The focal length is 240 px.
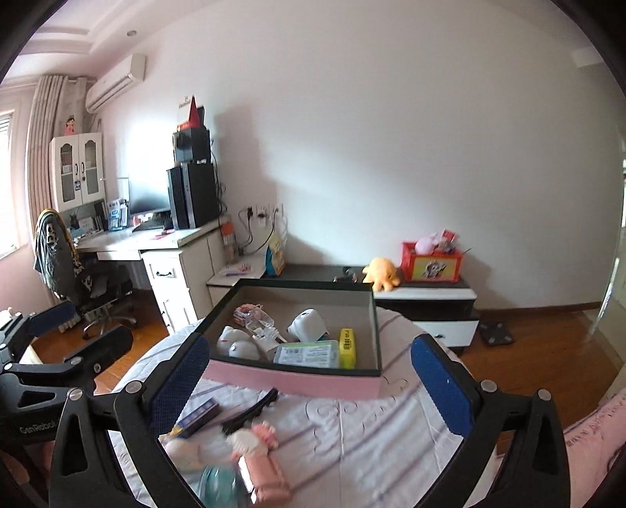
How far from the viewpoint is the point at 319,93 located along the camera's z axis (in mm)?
1153

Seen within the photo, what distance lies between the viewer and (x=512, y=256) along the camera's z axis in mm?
1260

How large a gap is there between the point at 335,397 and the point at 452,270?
3.945ft

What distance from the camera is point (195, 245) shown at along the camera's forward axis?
3.860 feet

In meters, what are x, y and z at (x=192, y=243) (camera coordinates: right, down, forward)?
(-0.609, -0.125, 1.159)

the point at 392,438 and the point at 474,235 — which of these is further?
the point at 474,235

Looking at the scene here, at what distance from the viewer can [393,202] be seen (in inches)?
51.92

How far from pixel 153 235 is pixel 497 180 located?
218.6 centimetres

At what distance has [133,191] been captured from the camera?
1.409 m

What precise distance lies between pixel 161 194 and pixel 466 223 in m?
2.033

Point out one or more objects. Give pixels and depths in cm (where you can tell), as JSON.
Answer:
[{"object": "clear plastic case", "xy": [307, 354]}, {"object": "low dark cabinet", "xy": [427, 301], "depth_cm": 111.5}]

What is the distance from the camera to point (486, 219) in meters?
1.228

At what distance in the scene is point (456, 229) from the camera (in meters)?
1.297

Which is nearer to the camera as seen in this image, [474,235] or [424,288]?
[424,288]

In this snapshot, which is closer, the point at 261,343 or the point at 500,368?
the point at 261,343

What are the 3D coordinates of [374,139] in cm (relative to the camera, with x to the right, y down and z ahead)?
(37.7, -73.5, 120.6)

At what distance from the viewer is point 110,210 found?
5.416 ft

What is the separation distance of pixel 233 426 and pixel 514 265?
1.918 meters
